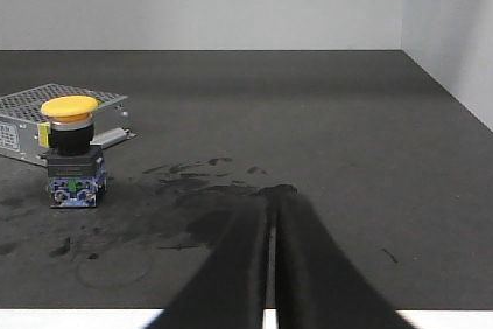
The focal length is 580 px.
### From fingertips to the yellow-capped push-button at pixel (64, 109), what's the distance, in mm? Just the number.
317

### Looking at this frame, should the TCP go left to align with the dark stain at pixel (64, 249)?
Yes

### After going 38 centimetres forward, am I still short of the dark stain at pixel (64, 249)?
No

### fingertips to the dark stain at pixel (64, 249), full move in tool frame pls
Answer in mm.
left: 128; down: 153; forward: 207

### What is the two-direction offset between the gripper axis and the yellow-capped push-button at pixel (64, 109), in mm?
left: 140; down: 84

